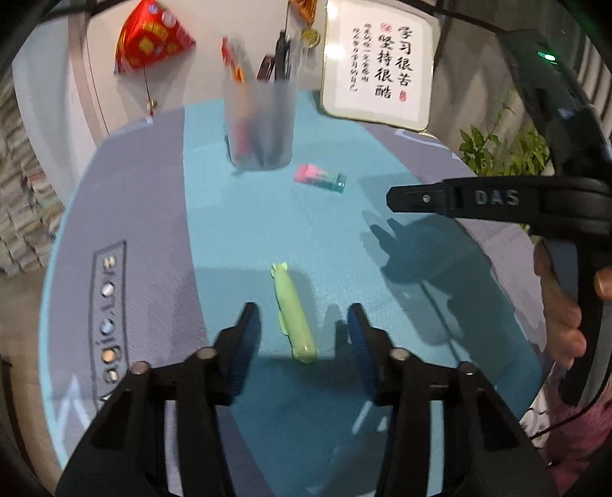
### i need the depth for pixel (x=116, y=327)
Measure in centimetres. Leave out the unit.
12

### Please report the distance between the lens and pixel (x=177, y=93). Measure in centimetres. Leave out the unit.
44

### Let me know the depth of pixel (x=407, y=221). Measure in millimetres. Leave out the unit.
204

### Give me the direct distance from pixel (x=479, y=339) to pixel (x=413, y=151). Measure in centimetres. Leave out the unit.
26

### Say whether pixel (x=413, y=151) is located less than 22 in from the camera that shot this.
Yep

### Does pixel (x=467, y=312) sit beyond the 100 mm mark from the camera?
Yep

